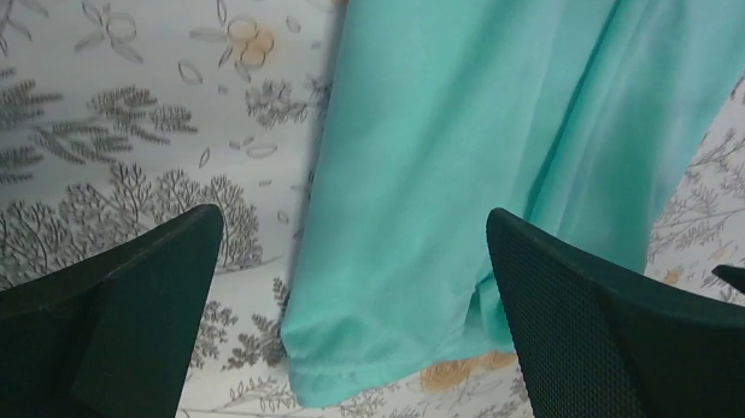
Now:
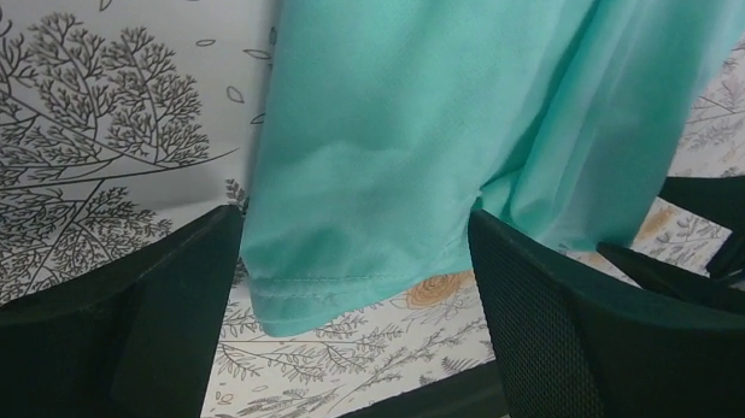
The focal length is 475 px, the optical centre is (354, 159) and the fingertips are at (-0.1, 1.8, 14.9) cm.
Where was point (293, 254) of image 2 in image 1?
[322, 339]
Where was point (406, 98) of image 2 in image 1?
[410, 216]
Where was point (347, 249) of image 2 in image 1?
[366, 336]
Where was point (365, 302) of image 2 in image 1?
[382, 382]
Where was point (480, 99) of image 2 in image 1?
[466, 216]
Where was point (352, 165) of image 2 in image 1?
[369, 267]
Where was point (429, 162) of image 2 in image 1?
[431, 263]
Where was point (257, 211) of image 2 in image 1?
[295, 303]
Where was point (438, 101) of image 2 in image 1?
[434, 219]
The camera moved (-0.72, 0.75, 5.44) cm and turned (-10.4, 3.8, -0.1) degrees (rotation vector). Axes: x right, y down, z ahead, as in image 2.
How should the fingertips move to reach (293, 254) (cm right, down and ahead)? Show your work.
Same point in image 1: (322, 339)
Lens distortion: small
Corrected for the turn = (322, 339) rotated by (10.4, -3.8, 0.1) degrees = (292, 247)
Disparity in y = 247 - 254 = -7 px, too small to triangulate
Estimated depth: about 17.1 cm
Right of the camera = (x - centre x) * depth / focal length = (293 - 354) * 17.1 / 475 = -2.2 cm
Down from the camera = (y - centre y) * depth / focal length = (254 - 159) * 17.1 / 475 = 3.4 cm
Offset = (right, down, depth) - fingertips = (-2.2, 3.4, 17.1) - (-0.1, 1.8, 14.9) = (-2.1, 1.6, 2.2) cm
Between the fingers? no
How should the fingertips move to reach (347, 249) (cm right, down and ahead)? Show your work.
Same point in image 1: (366, 336)
Lens distortion: small
Corrected for the turn = (366, 336) rotated by (10.4, -3.8, 0.1) degrees = (334, 243)
Disparity in x = 334 - 347 = -13 px
Pixels from centre = 334 - 354 = -20 px
Depth = (focal length * move right - pixels from centre * move ahead) / disparity = (475 * (-0.72) - (-20) * 5.44) / (-13) = (-342 - (-108.8)) / (-13) = -233.2 / (-13) = 17.9 cm
Right of the camera = (x - centre x) * depth / focal length = (347 - 354) * 17.9 / 475 = -0.3 cm
Down from the camera = (y - centre y) * depth / focal length = (249 - 159) * 17.9 / 475 = 3.4 cm
Offset = (right, down, depth) - fingertips = (-0.3, 3.4, 17.9) - (-0.1, 1.8, 14.9) = (-0.2, 1.6, 3.0) cm
Between the fingers? no
